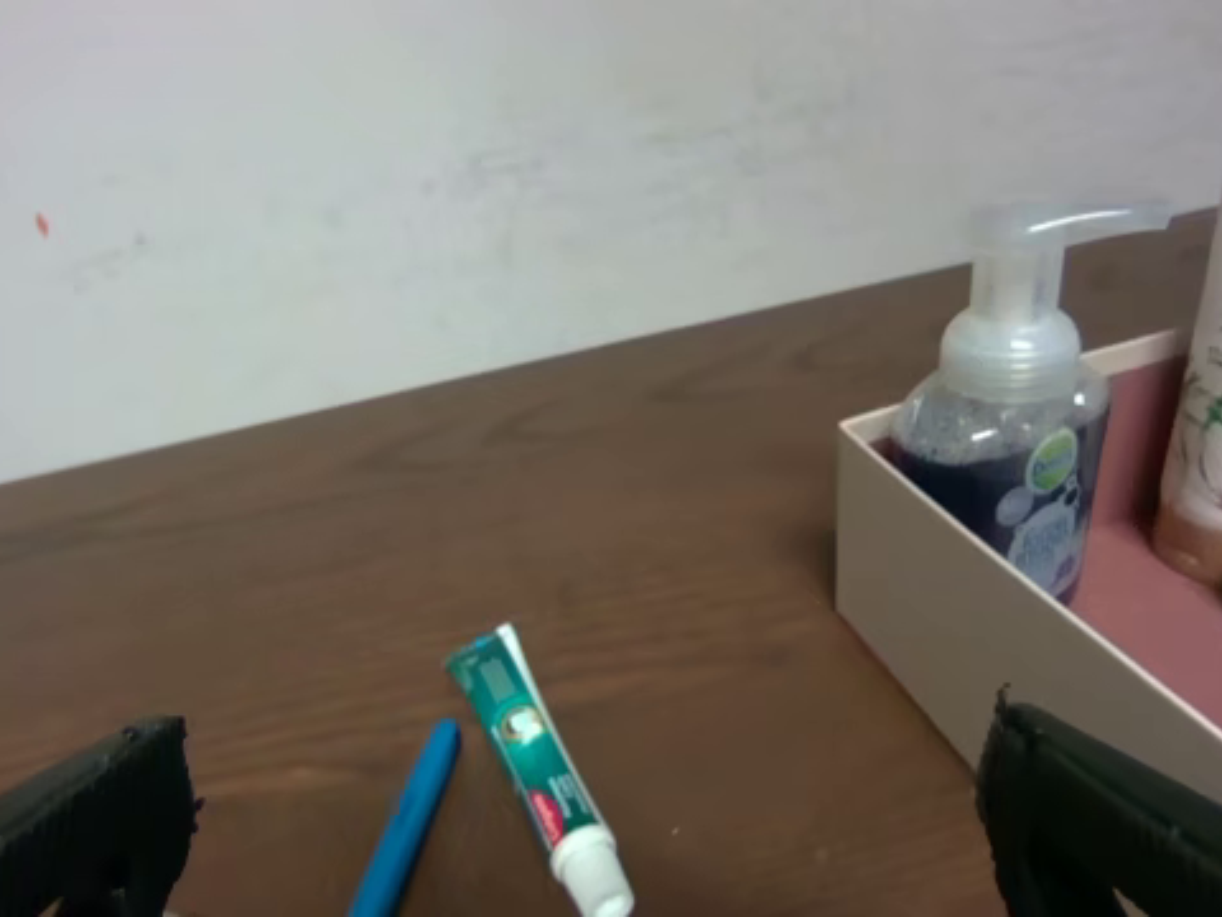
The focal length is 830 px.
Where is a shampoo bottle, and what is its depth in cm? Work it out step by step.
Pixel: (1001, 421)
Edges: (939, 359), (1109, 402)
Size in the image = sqrt((1109 - 939)**2 + (402 - 359)**2) = 175 px
True size ~ 6.0 cm
Distance from the camera = focal length * true size / size in the image = 830 * 6.0 / 175 = 28.5 cm
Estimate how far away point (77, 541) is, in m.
0.51
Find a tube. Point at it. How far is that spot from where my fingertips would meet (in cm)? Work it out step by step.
Where the fingertips would meet: at (560, 753), depth ~ 9.5 cm
Tube: at (487, 666), depth ~ 33.9 cm
Forward = object depth - fingertip depth = 33.9 - 9.5 = 24.4 cm
Right of the fingertips ~ -3.3 cm
Down from the fingertips ~ 5.1 cm
Total distance = sqrt(forward**2 + right**2 + down**2) = sqrt(24.4**2 + (-3.3)**2 + 5.1**2) = 25.1 cm
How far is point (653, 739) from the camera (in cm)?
31.0
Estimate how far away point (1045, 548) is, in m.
0.29
